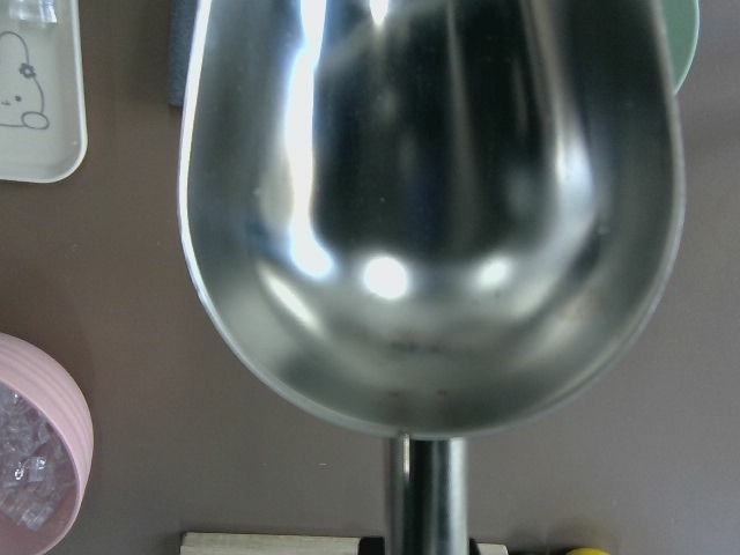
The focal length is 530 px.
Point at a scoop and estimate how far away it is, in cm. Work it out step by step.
Location: (428, 195)
Edge pixels: (192, 277), (668, 277)
Apparent span = 668 - 192 = 476 px
Actual span ≈ 9.0 cm
Distance from the camera = focal length × actual span / apparent span = 530 × 9.0 / 476 = 10.0 cm
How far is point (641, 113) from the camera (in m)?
0.111
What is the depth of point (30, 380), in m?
0.366
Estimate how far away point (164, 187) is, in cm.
40.2
